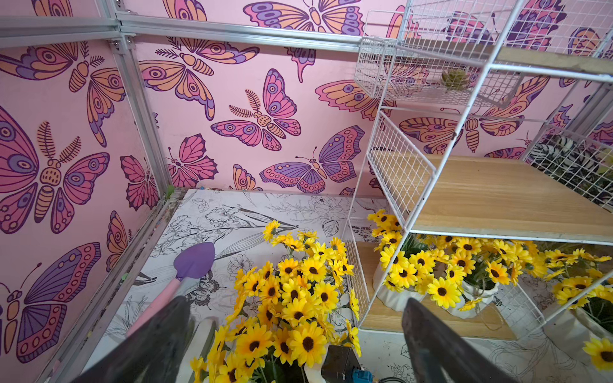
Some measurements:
[request] To line up the gripper with the purple trowel near column 194, row 261, which way, right or left, should the purple trowel near column 194, row 261 be moved in the camera's view?
[reply] right
[request] Suppose a toy car drives from the purple trowel near column 194, row 261 straight to the photo's left side. Does it have to cross the middle of the photo?
[reply] no
